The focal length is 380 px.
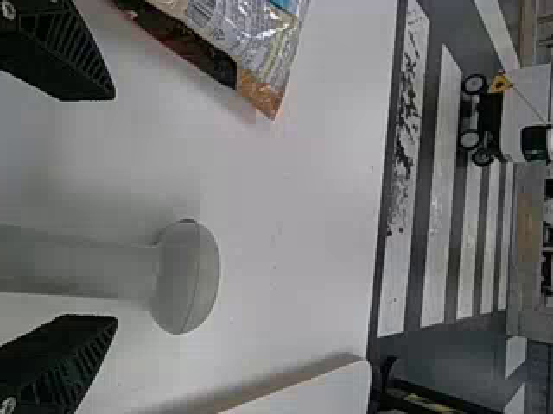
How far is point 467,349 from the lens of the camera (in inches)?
153.18

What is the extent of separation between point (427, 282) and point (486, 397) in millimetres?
2791

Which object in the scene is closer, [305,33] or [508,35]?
[305,33]

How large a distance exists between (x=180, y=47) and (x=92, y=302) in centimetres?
18.5

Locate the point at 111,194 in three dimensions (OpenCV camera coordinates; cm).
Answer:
(-10.7, -0.8, 23.7)

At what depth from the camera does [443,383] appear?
3322 mm

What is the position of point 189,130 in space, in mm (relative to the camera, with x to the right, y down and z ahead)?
(-67, -59, 284)

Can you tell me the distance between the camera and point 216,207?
0.306 m

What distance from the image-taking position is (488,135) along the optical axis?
132.15 inches

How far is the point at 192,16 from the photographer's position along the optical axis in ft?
0.790

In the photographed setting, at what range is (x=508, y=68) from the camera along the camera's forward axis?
5169 millimetres

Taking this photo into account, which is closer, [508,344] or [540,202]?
[508,344]

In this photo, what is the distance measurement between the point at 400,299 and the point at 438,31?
6.822 ft

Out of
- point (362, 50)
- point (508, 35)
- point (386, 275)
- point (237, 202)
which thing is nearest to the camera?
point (237, 202)

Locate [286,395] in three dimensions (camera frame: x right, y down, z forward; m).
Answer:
(0.008, 0.179, 0.355)

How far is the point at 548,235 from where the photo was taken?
318.74 inches

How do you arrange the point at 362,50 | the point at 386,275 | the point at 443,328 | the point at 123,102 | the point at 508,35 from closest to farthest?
the point at 123,102 → the point at 362,50 → the point at 386,275 → the point at 443,328 → the point at 508,35

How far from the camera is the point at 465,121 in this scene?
3.634 metres

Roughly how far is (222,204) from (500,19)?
5604 mm

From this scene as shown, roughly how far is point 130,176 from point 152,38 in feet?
0.330

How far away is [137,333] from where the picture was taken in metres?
0.254

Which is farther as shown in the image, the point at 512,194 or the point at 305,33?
the point at 512,194

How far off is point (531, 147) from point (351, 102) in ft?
11.024
